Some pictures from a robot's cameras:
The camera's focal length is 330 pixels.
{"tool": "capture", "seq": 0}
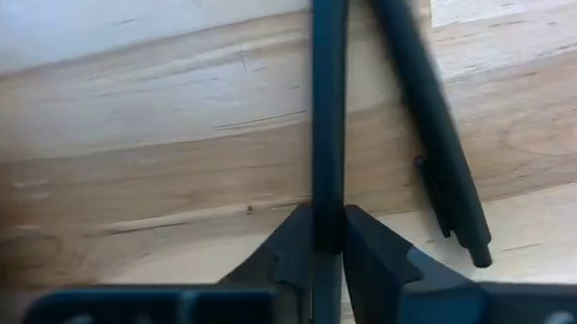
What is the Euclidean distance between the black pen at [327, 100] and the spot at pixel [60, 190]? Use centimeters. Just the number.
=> 9.3
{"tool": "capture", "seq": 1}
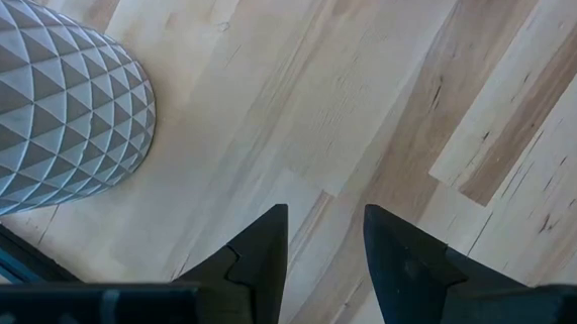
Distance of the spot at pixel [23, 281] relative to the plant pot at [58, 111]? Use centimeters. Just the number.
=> 19.5
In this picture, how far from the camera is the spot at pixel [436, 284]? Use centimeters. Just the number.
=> 6.1
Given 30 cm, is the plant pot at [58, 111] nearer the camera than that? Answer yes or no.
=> yes
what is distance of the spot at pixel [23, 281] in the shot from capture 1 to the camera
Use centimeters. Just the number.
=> 27.7
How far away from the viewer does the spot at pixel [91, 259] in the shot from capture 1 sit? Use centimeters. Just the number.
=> 27.7
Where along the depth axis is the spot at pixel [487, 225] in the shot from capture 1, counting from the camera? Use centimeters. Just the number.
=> 21.5
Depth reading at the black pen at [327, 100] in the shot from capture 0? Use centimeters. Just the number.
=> 9.3
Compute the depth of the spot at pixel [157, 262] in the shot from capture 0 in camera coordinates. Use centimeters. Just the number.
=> 11.5
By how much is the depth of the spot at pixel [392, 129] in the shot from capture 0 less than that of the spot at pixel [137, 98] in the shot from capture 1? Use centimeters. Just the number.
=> 13.6
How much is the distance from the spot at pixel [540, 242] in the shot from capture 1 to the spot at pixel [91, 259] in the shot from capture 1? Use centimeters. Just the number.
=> 34.0
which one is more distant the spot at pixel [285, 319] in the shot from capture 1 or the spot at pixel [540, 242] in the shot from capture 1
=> spot at pixel [285, 319] in the shot from capture 1
